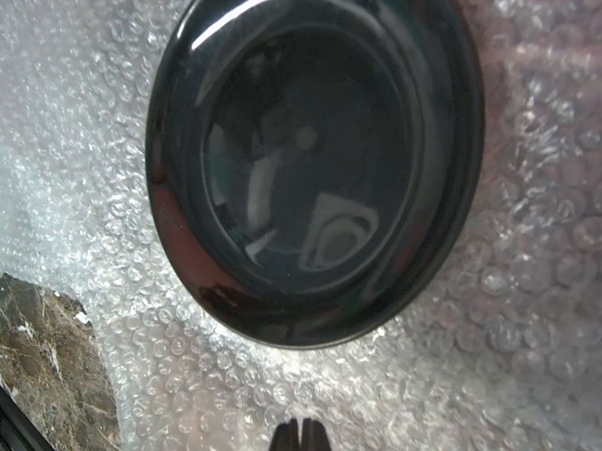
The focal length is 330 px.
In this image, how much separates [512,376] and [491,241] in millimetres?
45

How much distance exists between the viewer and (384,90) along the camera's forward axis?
120 millimetres

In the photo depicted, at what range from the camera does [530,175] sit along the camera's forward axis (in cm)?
11.2

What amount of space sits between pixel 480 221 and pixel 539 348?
0.044 metres

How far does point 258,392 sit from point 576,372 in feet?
0.431

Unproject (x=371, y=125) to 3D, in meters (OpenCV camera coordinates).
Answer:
(0.026, -0.033, 0.123)

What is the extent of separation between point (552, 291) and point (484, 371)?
3.5 centimetres

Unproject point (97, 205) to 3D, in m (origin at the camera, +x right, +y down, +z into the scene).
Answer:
(-0.131, -0.011, 0.211)

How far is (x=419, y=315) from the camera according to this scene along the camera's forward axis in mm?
128

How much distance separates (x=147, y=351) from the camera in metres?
0.201

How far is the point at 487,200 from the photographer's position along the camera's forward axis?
0.385 ft

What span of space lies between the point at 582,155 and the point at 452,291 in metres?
0.055

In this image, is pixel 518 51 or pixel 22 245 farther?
pixel 22 245

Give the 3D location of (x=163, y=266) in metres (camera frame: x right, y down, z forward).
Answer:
(-0.080, 0.023, 0.189)

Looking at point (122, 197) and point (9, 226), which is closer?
point (122, 197)

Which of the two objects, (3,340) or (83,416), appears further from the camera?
(3,340)

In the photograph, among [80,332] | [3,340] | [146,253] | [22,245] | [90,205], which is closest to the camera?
[146,253]

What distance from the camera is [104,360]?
8.90 inches

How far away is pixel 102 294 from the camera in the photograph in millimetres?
220

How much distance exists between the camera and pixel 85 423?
244 millimetres

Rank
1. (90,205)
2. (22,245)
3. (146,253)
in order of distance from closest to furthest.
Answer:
(146,253) → (90,205) → (22,245)

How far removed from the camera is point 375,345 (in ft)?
0.448

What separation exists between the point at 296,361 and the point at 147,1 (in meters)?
0.191
